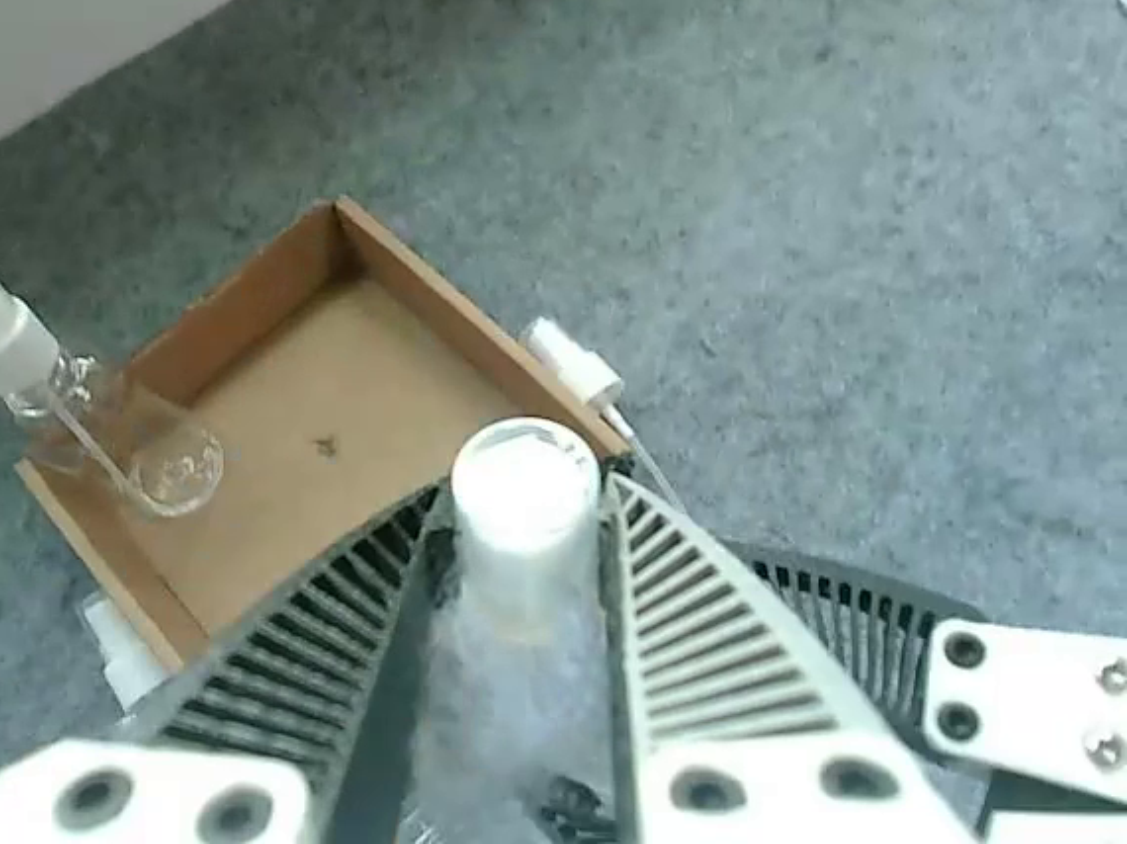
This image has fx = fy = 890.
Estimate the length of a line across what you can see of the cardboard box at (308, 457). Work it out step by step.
True size ≈ 15.3 cm
Opposite edges: (121, 607), (484, 317)
Size in the image = √((484 − 121)² + (607 − 317)²) = 465 px
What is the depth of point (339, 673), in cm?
9.5
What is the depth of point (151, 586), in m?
0.313
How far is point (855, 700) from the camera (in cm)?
8.6
